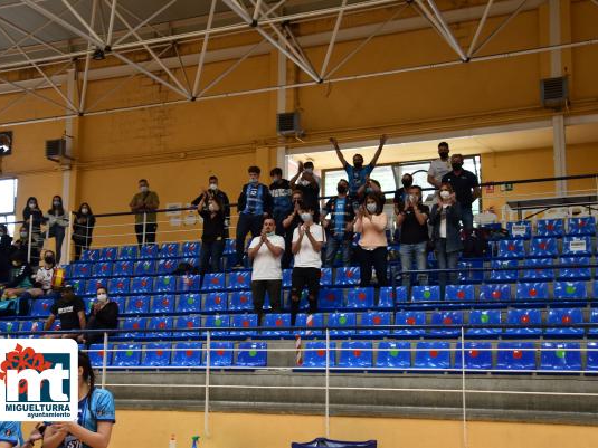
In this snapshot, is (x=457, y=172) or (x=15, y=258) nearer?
(x=457, y=172)

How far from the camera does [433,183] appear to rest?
450 inches

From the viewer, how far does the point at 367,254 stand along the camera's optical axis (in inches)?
400

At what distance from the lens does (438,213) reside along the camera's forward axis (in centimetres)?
1001

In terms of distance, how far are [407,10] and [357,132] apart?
8.32ft

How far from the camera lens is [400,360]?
27.2 ft

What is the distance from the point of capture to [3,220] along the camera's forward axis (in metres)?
18.8

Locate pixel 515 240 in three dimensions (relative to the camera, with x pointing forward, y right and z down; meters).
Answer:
(11.04, 3.05, 0.24)

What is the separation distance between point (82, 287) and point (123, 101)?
6140 mm

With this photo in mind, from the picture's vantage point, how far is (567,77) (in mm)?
13740

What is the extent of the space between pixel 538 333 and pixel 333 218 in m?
3.61

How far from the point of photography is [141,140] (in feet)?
57.9

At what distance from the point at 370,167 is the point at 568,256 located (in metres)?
3.04

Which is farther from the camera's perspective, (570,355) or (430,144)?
(430,144)

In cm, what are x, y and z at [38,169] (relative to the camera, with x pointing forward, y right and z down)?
(1853, -611, -129)

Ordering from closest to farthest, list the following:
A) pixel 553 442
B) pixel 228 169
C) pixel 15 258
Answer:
pixel 553 442
pixel 15 258
pixel 228 169

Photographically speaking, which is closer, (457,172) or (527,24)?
(457,172)

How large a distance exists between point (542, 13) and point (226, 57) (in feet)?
21.6

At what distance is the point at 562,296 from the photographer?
9.06 m

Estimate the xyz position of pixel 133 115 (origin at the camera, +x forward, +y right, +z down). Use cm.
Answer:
(1781, -374, -245)

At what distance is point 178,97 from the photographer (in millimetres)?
17404

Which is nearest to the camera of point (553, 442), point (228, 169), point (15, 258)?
point (553, 442)

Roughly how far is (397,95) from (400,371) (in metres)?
8.23
